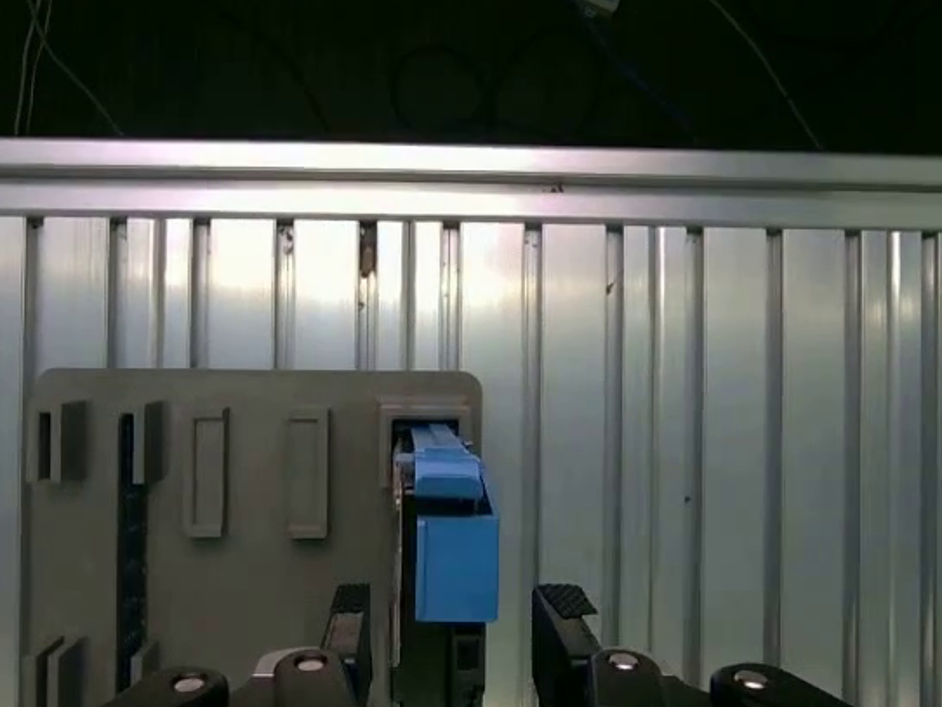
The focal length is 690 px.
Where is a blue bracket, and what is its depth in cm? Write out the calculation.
Pixel: (456, 506)
Opposite edges: (416, 525), (498, 522)
Size in pixels = sqrt((498 - 416)^2 + (525 - 522)^2) = 82 px
Physical size: about 2.0 cm
Depth = focal length * physical size / size in pixels = 690 * 2.0 / 82 = 16.8 cm
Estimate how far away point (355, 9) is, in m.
1.175
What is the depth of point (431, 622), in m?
0.174
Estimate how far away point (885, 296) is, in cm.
34.0
